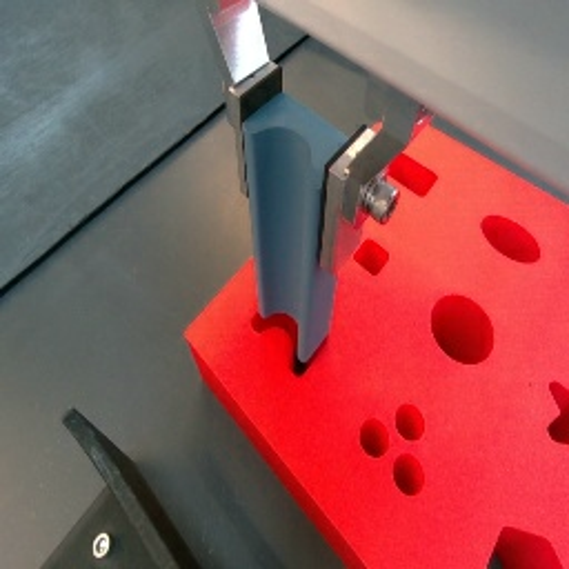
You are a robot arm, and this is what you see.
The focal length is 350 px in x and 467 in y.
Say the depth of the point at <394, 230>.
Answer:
About 0.233 meters from the camera.
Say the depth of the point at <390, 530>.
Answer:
About 0.156 meters from the camera.
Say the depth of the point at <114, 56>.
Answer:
About 0.329 meters from the camera.
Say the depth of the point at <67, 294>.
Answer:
About 0.282 meters from the camera.
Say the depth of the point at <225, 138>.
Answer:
About 0.359 meters from the camera.
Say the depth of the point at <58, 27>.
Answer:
About 0.309 meters from the camera.
